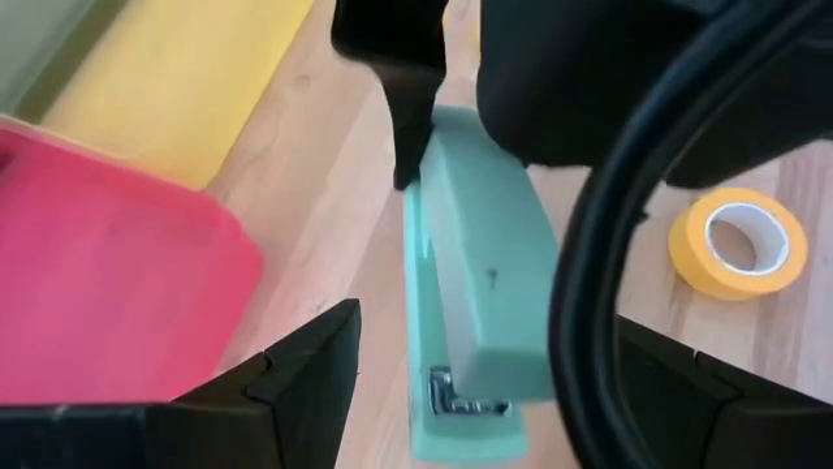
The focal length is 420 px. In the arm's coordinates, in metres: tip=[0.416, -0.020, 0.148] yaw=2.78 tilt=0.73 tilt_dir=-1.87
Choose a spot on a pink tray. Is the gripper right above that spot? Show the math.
Pink tray: pixel (132, 258)
Going straight down, the gripper lands at: (458, 312)
Gap right in the image ≈ -0.222 m
Gap up in the image ≈ 0.072 m
Image right, in the arm's axes = (cos(yaw), sin(yaw)) = (cos(2.78), sin(2.78)) = (-0.935, 0.354)
Image up, in the arm's axes = (-sin(yaw), cos(yaw)) = (-0.354, -0.935)
Move = gap right × image right + gap up × image up = -0.222 × (-0.935, 0.354) + 0.072 × (-0.354, -0.935) = (0.182, -0.146) m
Goal = tip + move = (0.416, -0.020) + (0.182, -0.146) = (0.598, -0.166) m
Length of the move = √(0.182² + (-0.146)²) = 0.233 m
Lined up (within 0.02 m)? 0.233 ≥ 0.02, so no
